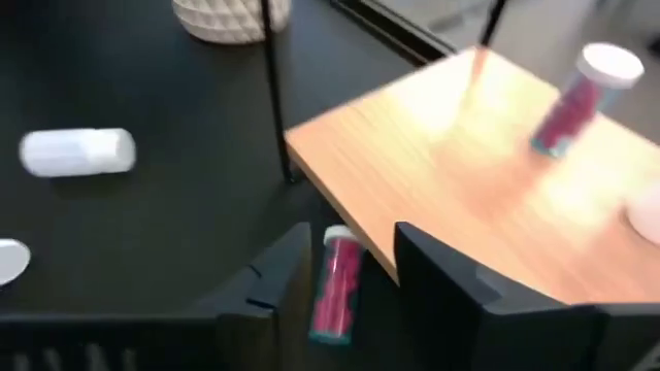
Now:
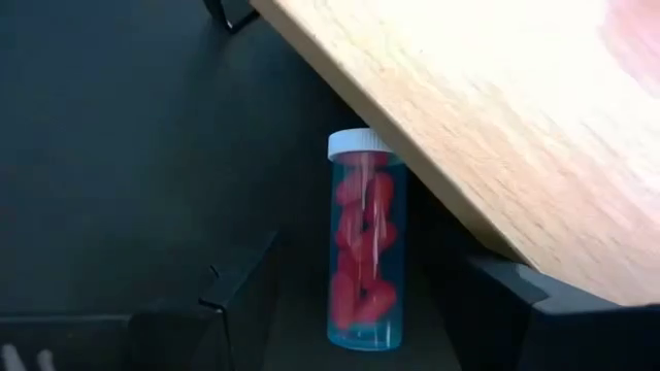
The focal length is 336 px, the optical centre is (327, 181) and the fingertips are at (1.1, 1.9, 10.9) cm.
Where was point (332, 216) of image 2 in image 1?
[322, 274]
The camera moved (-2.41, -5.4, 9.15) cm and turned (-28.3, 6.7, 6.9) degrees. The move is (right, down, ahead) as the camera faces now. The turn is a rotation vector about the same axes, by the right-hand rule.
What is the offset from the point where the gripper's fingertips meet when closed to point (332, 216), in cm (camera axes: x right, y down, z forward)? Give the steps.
Match in image 1: (322, 274)
Lens distortion: small
Without the rotation = (322, 274) rotated by (28.3, -6.7, -6.9) degrees = (283, 107)
Parallax in y = 107 − 216 = -109 px
Pixels from centre = 107 − 181 = -74 px
Depth = (focal length × move down − pixels from centre × move ahead) ÷ parallax = (336 × (-5.4) − (-74) × 9.15) ÷ (-109) = (-1814.4 − (-677.1)) ÷ (-109) = -1137.3 ÷ (-109) = 10.4 cm
Right of the camera = (x − centre x) × depth ÷ focal length = (332 − 327) × 10.4 ÷ 336 = 0.2 cm
Down from the camera = (y − centre y) × depth ÷ focal length = (216 − 181) × 10.4 ÷ 336 = 1.1 cm
From the fingertips = (right, down, depth) − fingertips = (0.2, 1.1, 10.4) − (1.1, 1.9, 10.9) = (-0.9, -0.8, -0.5) cm
Between the fingers? yes
